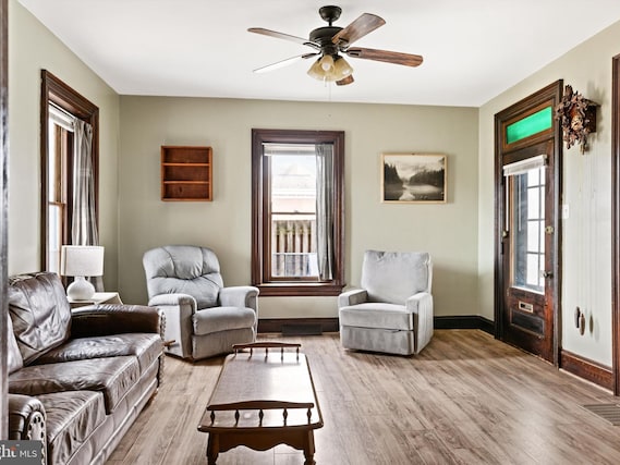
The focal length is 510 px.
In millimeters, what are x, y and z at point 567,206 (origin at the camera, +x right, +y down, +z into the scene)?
(2157, -219, 4288)

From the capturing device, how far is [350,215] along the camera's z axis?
596 cm

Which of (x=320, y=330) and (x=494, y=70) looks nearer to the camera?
(x=494, y=70)

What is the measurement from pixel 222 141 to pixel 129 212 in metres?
1.30

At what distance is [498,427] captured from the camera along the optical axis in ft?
9.93

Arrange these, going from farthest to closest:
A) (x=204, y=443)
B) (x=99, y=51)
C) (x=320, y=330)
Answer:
(x=320, y=330) > (x=99, y=51) > (x=204, y=443)

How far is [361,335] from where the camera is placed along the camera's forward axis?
489 centimetres

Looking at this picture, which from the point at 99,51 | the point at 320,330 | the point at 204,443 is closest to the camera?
the point at 204,443

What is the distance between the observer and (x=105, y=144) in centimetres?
524

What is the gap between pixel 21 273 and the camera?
3419 mm

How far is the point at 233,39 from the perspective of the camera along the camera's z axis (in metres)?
4.07

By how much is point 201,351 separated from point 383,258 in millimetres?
2127

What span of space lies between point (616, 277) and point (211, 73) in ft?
12.6

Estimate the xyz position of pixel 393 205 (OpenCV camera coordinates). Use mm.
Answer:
(983, -319, 6006)

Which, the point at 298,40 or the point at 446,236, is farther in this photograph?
the point at 446,236

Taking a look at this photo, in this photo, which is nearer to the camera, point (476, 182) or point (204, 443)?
point (204, 443)

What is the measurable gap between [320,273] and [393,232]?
99 centimetres

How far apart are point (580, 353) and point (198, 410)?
2995mm

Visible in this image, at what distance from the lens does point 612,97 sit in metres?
3.71

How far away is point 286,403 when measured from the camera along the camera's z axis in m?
2.24

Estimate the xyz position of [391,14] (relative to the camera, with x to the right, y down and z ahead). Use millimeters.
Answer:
(574, -1530, 3602)

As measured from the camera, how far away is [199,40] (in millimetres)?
4091

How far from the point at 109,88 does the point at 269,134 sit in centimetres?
174
